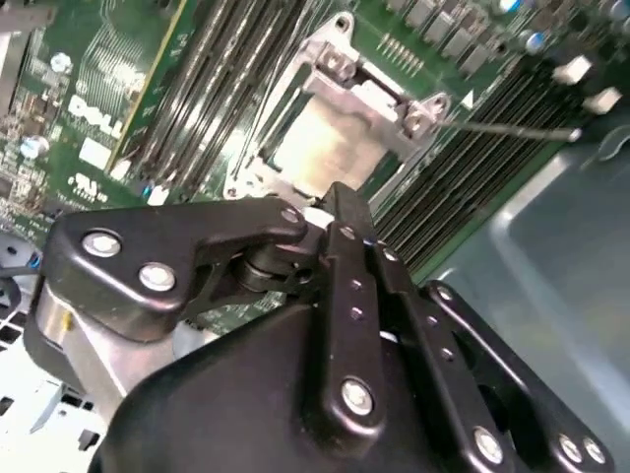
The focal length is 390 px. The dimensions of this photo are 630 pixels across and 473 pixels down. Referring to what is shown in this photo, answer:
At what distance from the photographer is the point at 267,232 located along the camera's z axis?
10.1 centimetres

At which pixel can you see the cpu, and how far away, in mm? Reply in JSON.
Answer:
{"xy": [331, 149], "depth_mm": 182}

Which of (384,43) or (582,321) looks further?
(384,43)

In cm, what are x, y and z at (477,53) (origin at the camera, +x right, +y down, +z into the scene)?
(6.9, -7.5, 16.2)

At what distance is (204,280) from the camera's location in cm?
9.6

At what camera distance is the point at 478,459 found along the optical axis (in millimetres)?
61

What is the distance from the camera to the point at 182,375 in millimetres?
58

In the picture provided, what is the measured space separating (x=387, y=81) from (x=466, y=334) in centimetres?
11.4

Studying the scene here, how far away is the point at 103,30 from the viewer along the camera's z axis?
0.164 metres

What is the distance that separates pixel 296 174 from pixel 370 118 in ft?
0.141

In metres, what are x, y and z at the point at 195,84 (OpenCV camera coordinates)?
(-0.052, -0.066, 0.172)

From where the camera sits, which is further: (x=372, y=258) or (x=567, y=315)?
(x=567, y=315)

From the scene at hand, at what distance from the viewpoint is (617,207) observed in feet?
0.499

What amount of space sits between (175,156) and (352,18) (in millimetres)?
101

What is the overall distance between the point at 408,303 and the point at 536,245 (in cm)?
11.1

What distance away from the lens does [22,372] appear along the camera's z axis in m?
0.229

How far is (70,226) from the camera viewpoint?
68 mm

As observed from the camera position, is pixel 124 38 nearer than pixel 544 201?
Yes

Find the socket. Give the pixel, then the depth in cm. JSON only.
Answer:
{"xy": [379, 94], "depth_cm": 17.3}
